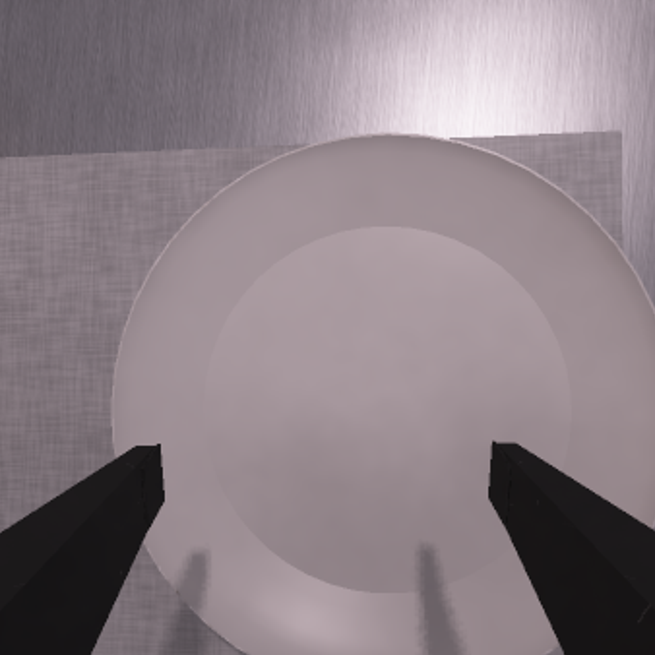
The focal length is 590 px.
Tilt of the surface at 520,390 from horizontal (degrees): 0°
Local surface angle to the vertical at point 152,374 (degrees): 58°
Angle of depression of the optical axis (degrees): 82°
